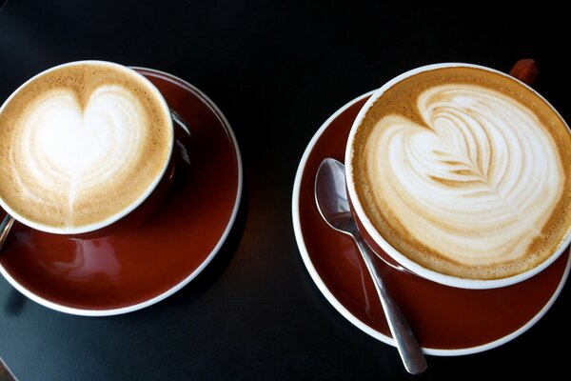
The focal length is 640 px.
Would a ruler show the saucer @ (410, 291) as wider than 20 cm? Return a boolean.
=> False
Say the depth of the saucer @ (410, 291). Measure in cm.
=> Depth: 36.2 cm.
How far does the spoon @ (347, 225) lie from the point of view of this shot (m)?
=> Looks like 0.371 m.
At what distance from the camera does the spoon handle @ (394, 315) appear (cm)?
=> Somewhere near 34.6 cm.
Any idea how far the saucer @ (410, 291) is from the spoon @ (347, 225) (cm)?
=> approx 5.2 cm
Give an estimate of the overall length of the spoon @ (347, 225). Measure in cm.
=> 13.4 cm or so.
